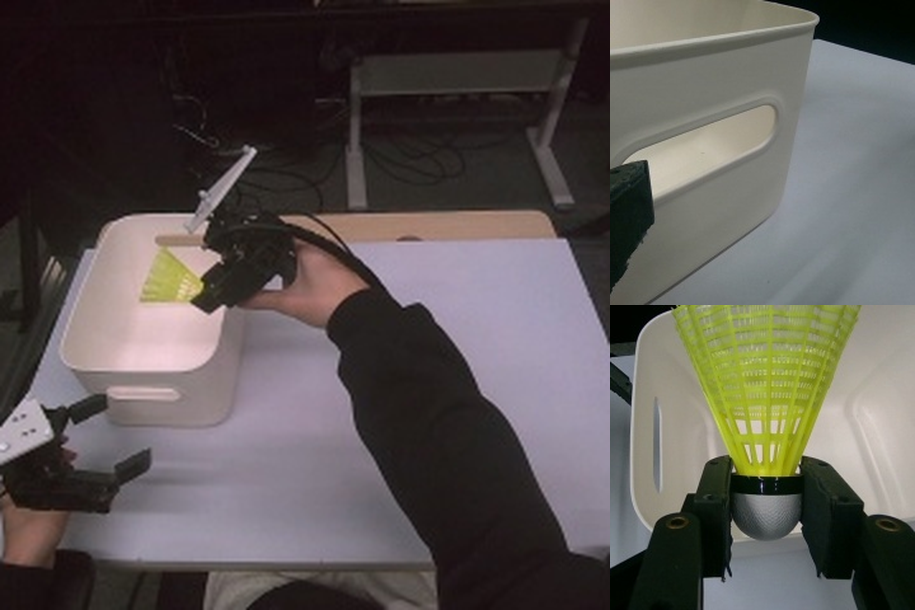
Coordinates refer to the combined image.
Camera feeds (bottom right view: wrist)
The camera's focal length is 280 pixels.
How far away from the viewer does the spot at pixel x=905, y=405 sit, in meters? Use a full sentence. The spot at pixel x=905, y=405 is at a depth of 0.302 meters.
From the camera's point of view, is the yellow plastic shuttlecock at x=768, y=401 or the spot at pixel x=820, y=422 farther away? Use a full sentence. Of the two, the spot at pixel x=820, y=422 and the yellow plastic shuttlecock at x=768, y=401, the farther is the spot at pixel x=820, y=422.
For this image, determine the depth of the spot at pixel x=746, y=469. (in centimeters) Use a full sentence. The spot at pixel x=746, y=469 has a depth from the camera of 9.1 centimeters.
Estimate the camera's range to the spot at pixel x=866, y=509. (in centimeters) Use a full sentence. From the viewpoint of this photo, the spot at pixel x=866, y=509 is 30.5 centimeters away.
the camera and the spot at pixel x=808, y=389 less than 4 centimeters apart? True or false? false
